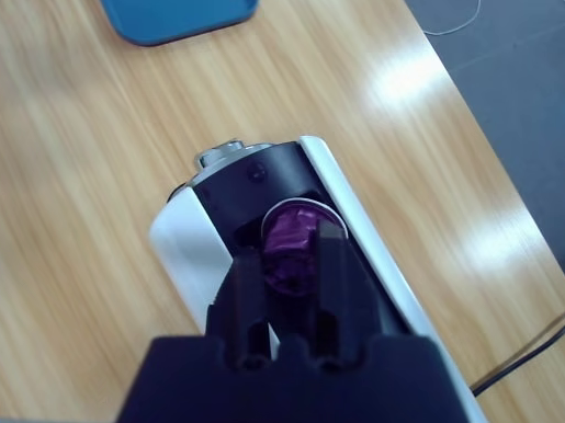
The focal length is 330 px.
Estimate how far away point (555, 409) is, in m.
0.395
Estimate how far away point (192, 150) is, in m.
0.344
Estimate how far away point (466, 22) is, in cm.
139.2
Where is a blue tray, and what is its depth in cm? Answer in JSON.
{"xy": [151, 14], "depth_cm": 35.0}
